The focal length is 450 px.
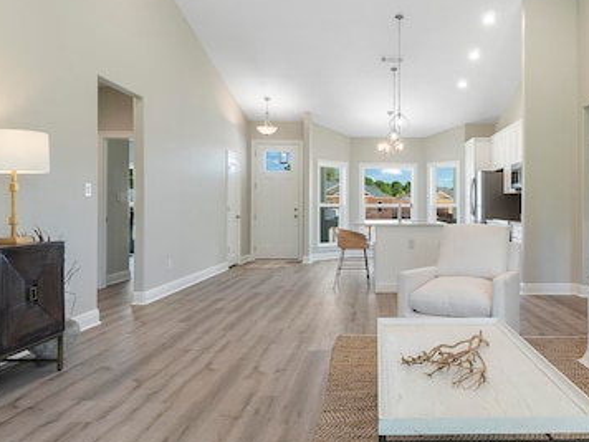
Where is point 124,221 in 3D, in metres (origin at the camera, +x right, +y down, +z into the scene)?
(-2.31, -0.01, 7.07)

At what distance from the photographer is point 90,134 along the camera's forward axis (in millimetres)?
4321

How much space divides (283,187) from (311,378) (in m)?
6.44

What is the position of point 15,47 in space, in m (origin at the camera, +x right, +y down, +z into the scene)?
(-1.86, -1.21, 3.55)

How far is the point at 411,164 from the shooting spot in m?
9.58

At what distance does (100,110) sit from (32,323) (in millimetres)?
4158

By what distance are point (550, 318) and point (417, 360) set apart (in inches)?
111

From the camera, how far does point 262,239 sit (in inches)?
358

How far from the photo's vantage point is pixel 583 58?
14.7ft

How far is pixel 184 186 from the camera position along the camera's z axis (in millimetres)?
6106

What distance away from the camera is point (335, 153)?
936 centimetres

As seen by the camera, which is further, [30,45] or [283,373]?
[30,45]

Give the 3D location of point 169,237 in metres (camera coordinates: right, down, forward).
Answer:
(-1.39, 0.19, 5.73)

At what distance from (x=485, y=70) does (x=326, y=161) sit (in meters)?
3.82

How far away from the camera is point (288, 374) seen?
2852 mm

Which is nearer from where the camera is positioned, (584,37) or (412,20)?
(584,37)

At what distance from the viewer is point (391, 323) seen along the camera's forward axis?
2321mm

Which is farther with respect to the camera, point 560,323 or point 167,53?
point 167,53

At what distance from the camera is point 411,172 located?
9626 mm

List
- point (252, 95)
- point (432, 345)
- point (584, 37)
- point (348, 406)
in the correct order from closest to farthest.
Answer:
1. point (432, 345)
2. point (348, 406)
3. point (584, 37)
4. point (252, 95)

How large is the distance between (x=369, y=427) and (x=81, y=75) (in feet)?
12.2

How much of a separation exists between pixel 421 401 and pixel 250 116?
795 centimetres

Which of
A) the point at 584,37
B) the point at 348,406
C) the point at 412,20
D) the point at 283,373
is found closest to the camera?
the point at 348,406
